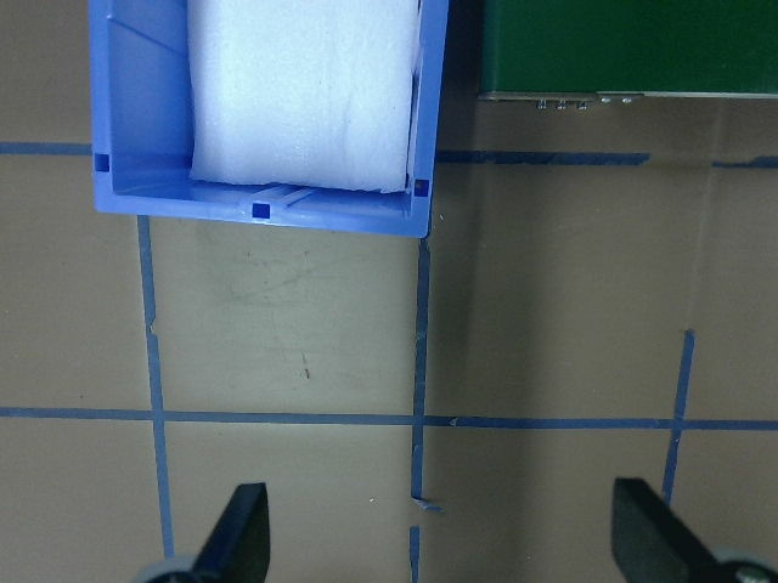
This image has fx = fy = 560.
What distance lies between the foam and the tips of the gripper?
(A) 13.6 inches (B) 24.8 inches
(A)

